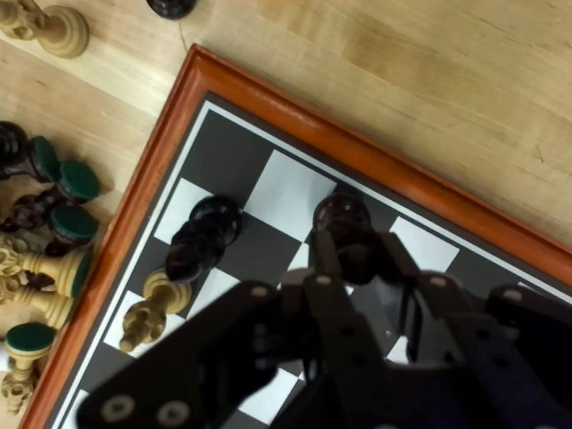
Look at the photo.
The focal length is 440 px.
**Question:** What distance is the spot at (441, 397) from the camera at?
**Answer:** 8.7 cm

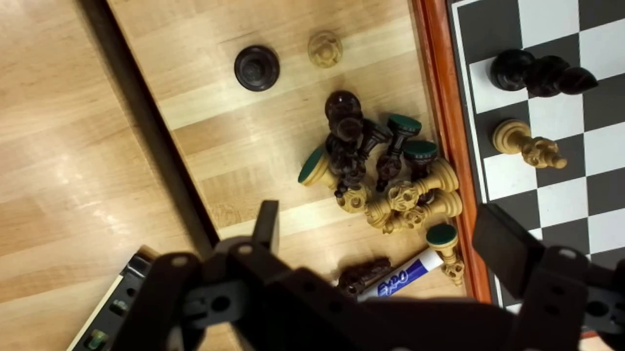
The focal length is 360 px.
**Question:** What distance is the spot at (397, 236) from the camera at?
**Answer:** 34.3 cm

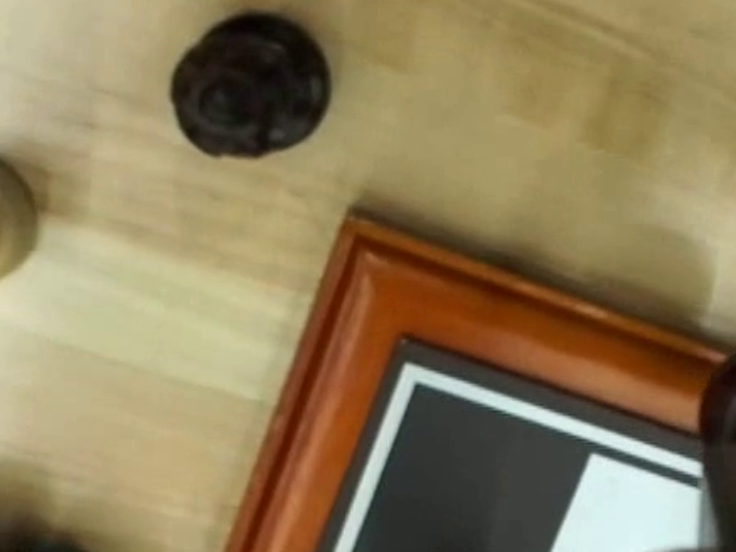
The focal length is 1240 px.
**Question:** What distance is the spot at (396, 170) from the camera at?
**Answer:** 27.3 cm

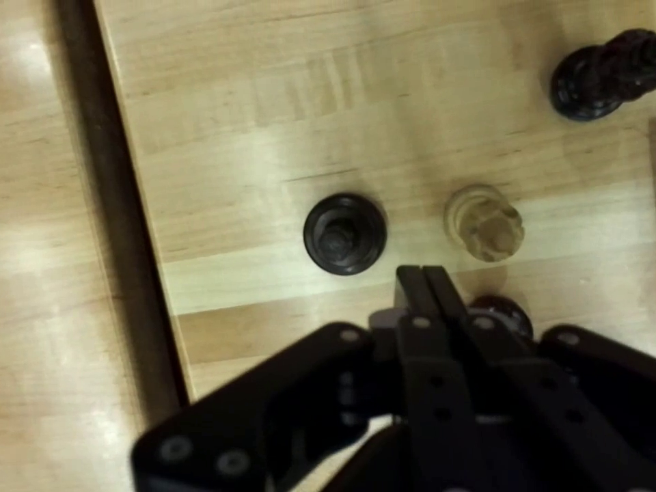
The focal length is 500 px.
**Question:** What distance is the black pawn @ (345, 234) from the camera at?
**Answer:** 21.0 cm

